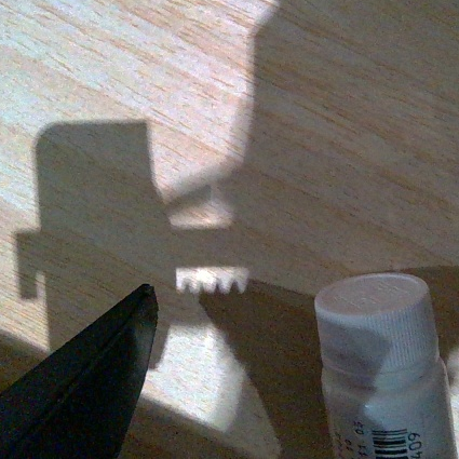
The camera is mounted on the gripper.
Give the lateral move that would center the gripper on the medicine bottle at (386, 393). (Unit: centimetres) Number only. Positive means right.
1.3
